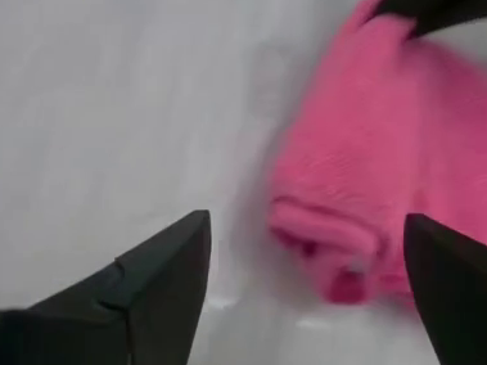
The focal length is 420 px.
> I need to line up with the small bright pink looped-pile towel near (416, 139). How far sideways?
Right: 0.056m
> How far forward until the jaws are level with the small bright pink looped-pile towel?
Approx. 0.086m
